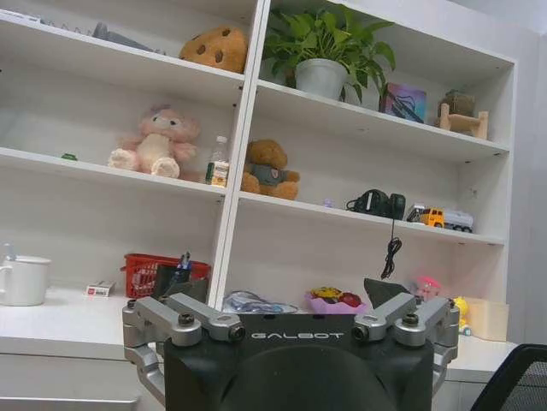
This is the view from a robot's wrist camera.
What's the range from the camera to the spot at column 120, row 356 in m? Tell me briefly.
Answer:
Around 0.55m.
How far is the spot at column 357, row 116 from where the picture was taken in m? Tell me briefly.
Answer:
I'd estimate 1.11m.
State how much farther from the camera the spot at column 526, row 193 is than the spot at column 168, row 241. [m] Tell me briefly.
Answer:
The spot at column 526, row 193 sits 0.42m further back.
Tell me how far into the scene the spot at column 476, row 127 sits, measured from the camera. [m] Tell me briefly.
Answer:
The depth is 1.27m.
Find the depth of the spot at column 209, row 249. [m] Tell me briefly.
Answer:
It's 1.15m away.
